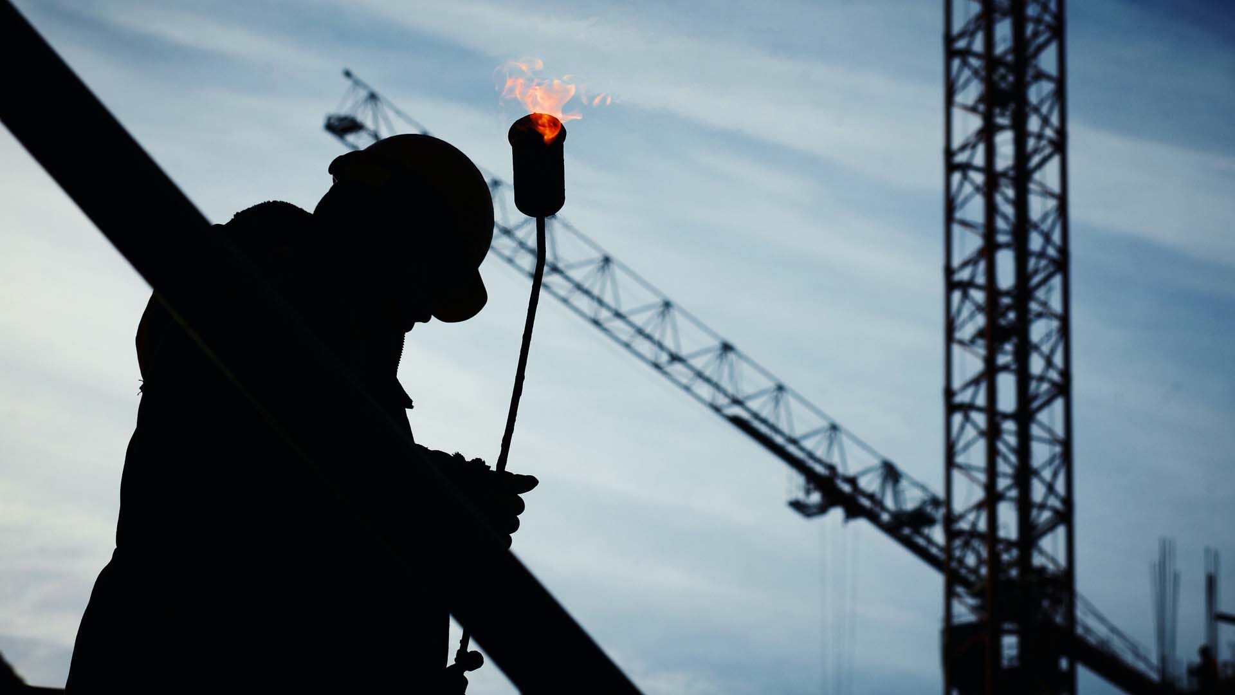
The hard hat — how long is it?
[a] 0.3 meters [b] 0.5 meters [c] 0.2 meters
[a]
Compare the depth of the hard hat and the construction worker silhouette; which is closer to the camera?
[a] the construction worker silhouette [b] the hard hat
[a]
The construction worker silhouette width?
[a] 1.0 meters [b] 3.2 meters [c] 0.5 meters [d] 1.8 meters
[c]
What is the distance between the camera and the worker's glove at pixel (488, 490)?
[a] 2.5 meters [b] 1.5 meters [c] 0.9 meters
[a]
